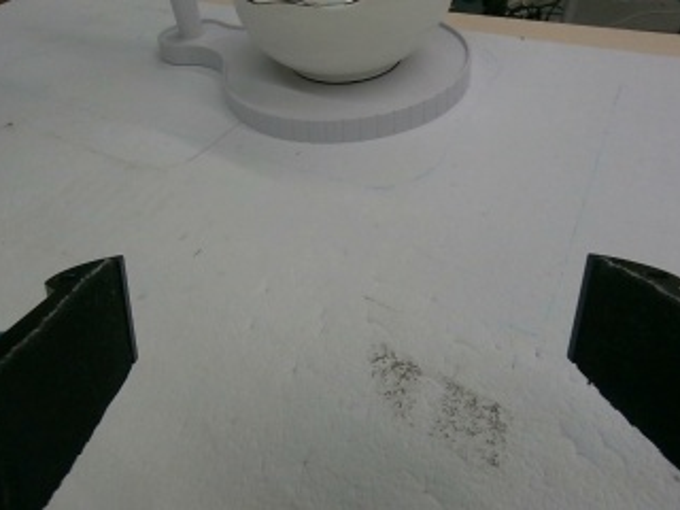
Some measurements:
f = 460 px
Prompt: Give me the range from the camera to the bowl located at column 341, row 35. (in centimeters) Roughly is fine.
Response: I'd estimate 24 cm.

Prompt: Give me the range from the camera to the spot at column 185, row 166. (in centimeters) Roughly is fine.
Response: I'd estimate 26 cm.

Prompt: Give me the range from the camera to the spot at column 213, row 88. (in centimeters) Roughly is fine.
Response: I'd estimate 33 cm.

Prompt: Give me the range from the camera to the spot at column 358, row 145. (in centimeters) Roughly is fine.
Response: I'd estimate 27 cm.

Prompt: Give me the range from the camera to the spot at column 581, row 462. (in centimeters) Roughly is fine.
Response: I'd estimate 14 cm.

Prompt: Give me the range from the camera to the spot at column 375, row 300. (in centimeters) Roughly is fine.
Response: I'd estimate 19 cm.

